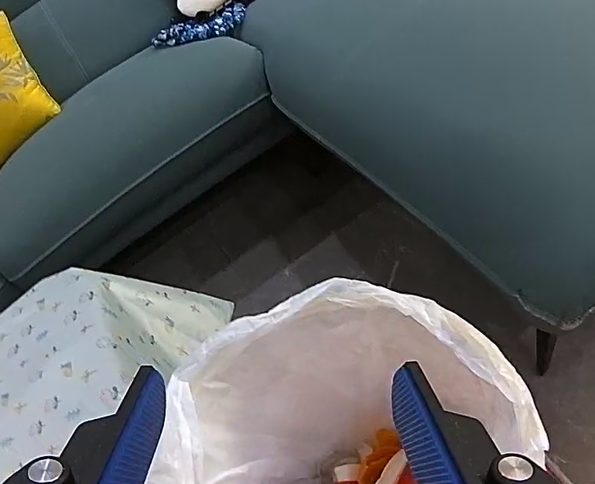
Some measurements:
Would you say the point at (142, 65) or the point at (143, 187) is farther from the camera?

Between the point at (143, 187) and the point at (142, 65), the one that lies farther from the camera is the point at (142, 65).

Is it the point at (303, 415) or the point at (490, 392) that's farther from the camera?

Of the point at (303, 415) and the point at (490, 392), the one sitting further away is the point at (303, 415).

Let me know how far beyond the point at (54, 264) the point at (229, 168) sits along the viewing direction. Give it in inches.

With the point at (54, 264) set to zero depth, the point at (229, 168) sits at 5.5 inches.

Based on this photo, what's the distance between the point at (143, 187) and the point at (142, 65), in inches?

distance from the point at (143, 187) to the point at (142, 65) is roughly 13.9 inches

What's the depth of the point at (121, 118) in this frame, in inches?

From where the picture was taken, the point at (121, 118) is about 36.4 inches away.

